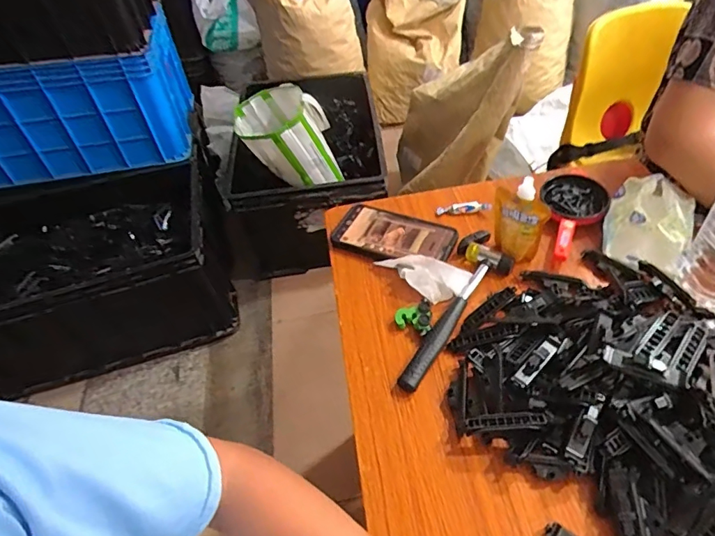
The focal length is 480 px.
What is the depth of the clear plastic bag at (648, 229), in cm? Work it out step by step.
Endpoints: (662, 175), (663, 271)
True size ≈ 12.4 cm
Apparent size = √((663 − 662)² + (271 − 175)²) = 96 px
Depth = focal length × true size ÷ apparent size = 480 × 12.4 ÷ 96 = 62.0 cm
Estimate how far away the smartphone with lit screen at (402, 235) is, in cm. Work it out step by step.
Endpoints: (338, 223), (452, 252)
True size ≈ 15.8 cm
Apparent size = √((452 − 338)² + (252 − 223)²) = 118 px
Depth = focal length × true size ÷ apparent size = 480 × 15.8 ÷ 118 = 64.3 cm
